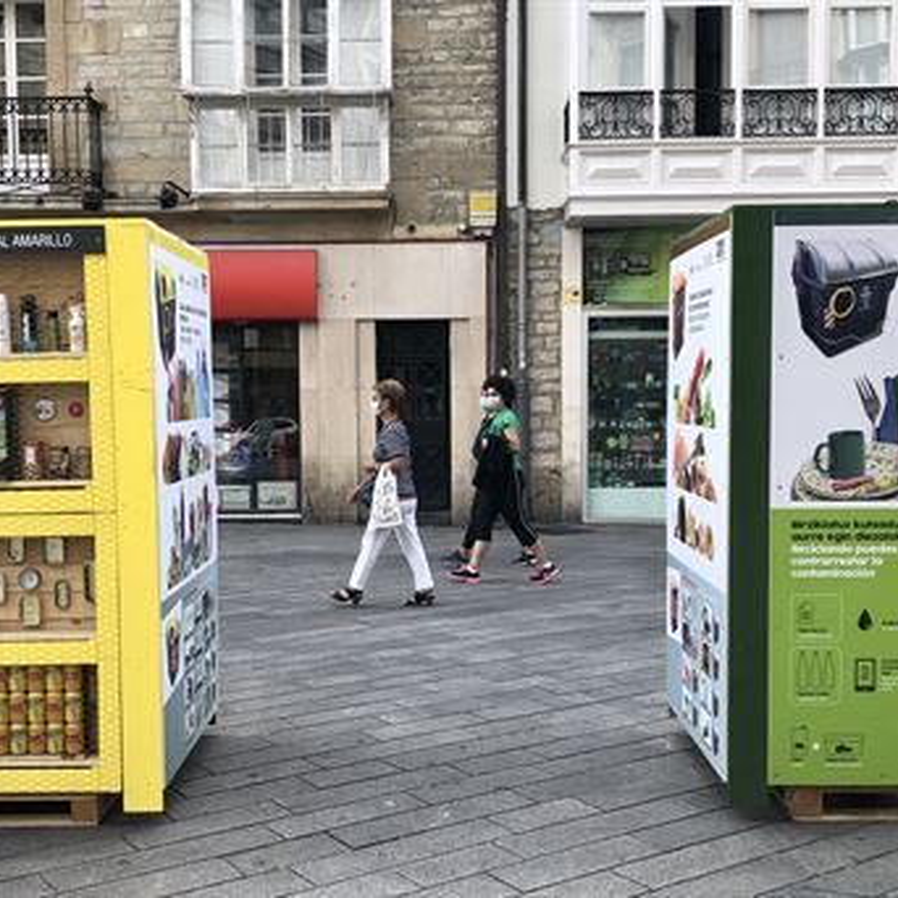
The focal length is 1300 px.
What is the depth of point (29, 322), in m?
5.20
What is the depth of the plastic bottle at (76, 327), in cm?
509.0
